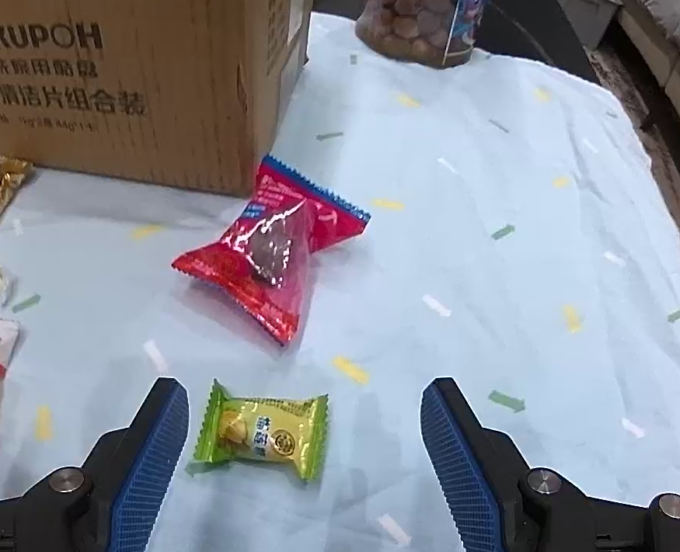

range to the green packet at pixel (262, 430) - 155 mm
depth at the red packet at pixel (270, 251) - 186 mm
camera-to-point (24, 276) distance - 190 mm
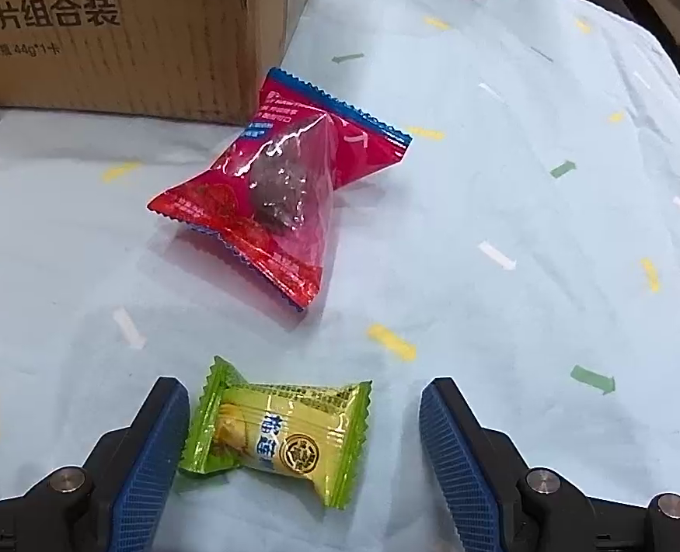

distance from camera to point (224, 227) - 131 mm
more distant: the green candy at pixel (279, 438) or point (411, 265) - Point (411, 265)
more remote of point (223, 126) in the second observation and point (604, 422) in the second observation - Point (223, 126) in the second observation
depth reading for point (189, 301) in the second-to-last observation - 195 mm
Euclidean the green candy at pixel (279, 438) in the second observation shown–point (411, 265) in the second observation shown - 70 mm
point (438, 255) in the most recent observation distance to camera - 155 mm
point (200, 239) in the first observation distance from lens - 214 mm
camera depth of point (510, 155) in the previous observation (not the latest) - 279 mm
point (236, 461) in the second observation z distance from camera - 112 mm
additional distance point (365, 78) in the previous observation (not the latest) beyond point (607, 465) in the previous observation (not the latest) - 140 mm
